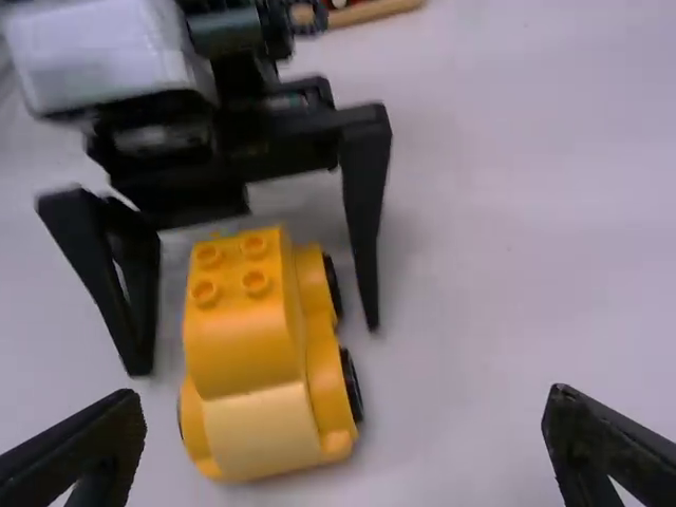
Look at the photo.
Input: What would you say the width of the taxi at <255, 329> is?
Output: Roughly 0.051 m.
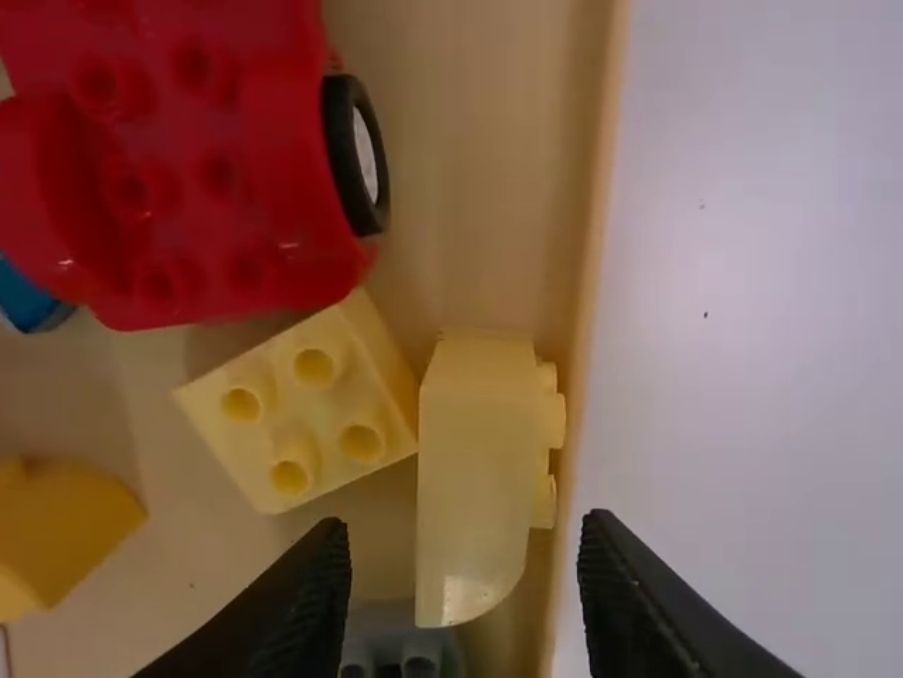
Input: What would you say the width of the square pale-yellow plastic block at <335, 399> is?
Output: Roughly 0.042 m.
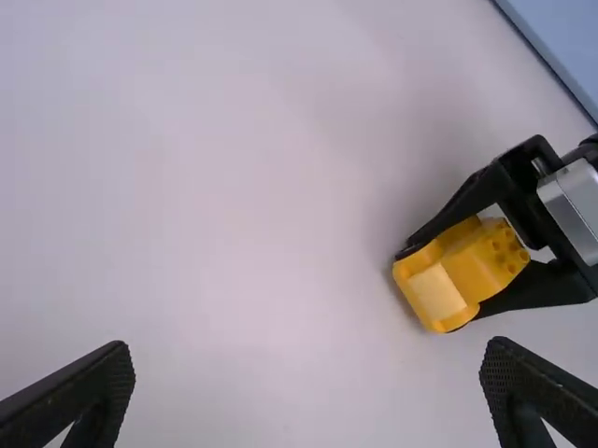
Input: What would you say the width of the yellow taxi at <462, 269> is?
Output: Roughly 0.050 m.
